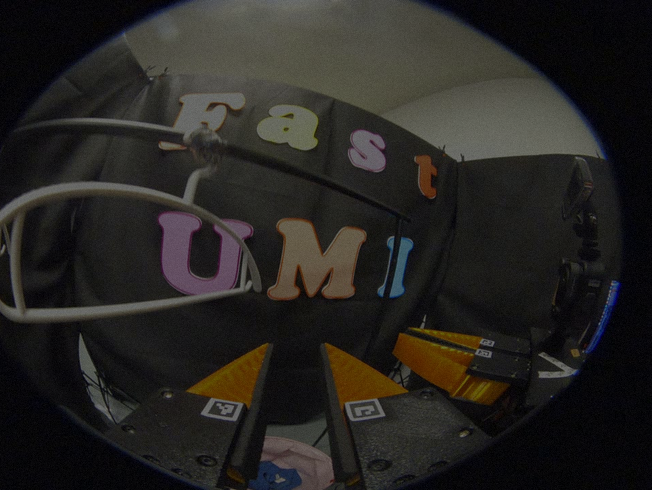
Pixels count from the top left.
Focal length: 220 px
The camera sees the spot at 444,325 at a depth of 71.3 centimetres.
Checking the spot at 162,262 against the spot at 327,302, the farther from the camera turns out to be the spot at 327,302.
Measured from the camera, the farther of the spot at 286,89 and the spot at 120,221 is the spot at 286,89.
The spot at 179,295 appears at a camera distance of 50.5 centimetres.
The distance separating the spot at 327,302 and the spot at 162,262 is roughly 52.3 centimetres.
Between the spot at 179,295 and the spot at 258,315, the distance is 24.7 centimetres.
